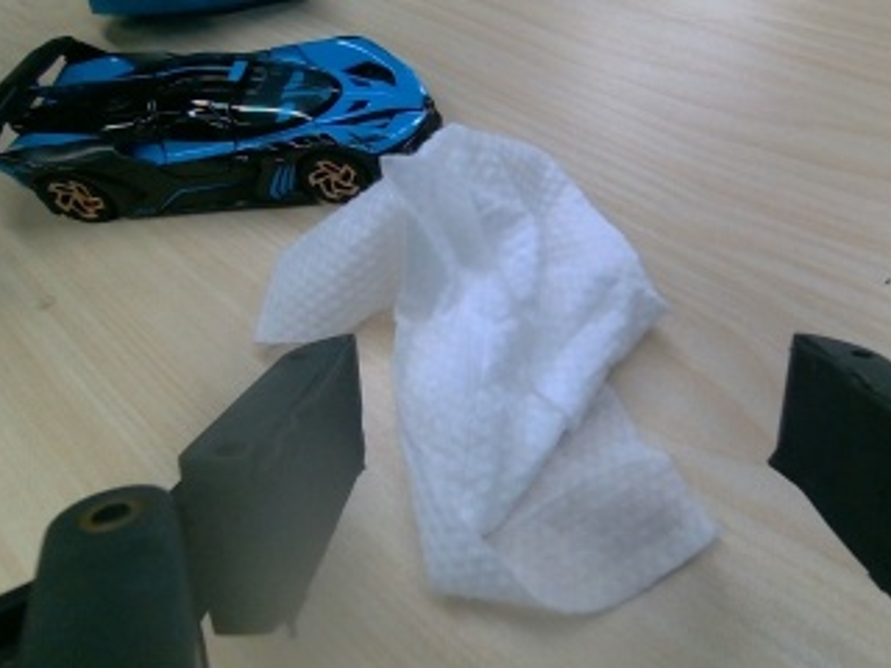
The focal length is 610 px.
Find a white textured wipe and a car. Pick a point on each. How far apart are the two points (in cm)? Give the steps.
White textured wipe: at (474, 243), depth ≈ 14.8 cm
Car: at (137, 134), depth ≈ 20.0 cm
Difference in the image plane ≈ 12.4 cm
Depth difference = 20.0 − 14.8 = 5.2 cm
Total distance = √(difference in the image plane² + depth difference²) = √(12.4² + 5.2²) = 13.4 cm
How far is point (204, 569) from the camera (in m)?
0.062
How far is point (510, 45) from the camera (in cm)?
26.1
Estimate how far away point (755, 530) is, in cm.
13.6
